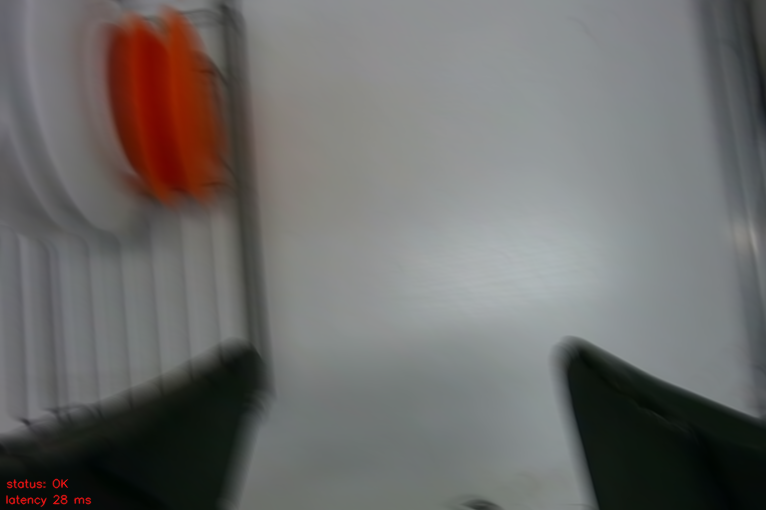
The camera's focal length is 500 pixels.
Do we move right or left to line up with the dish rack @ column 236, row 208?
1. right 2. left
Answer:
2. left
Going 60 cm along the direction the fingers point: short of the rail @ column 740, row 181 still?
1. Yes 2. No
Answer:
2. No
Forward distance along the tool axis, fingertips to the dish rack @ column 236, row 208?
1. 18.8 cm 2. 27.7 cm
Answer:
2. 27.7 cm
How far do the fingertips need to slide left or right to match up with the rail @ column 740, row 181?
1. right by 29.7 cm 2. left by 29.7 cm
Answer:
1. right by 29.7 cm
